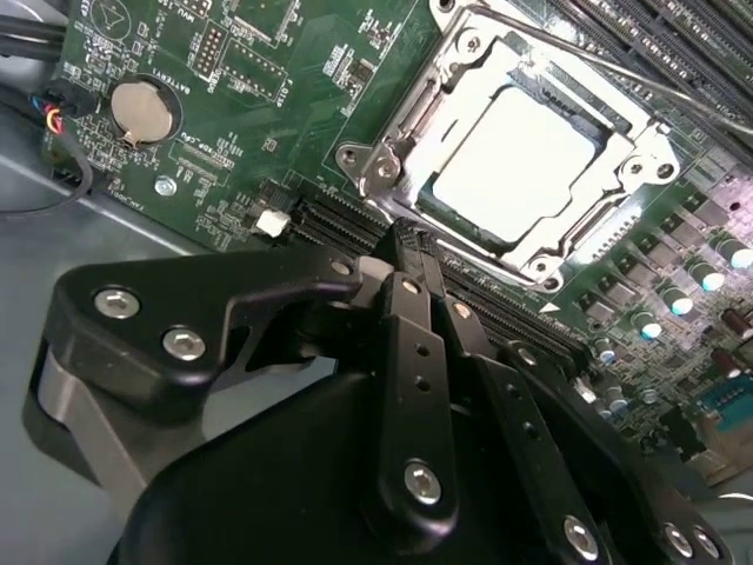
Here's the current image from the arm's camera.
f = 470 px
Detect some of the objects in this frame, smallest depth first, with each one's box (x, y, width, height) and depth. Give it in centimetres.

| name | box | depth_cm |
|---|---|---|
| silver computer processor | [336, 0, 344, 292] | 15.0 |
| green motherboard | [59, 0, 694, 438] | 15.3 |

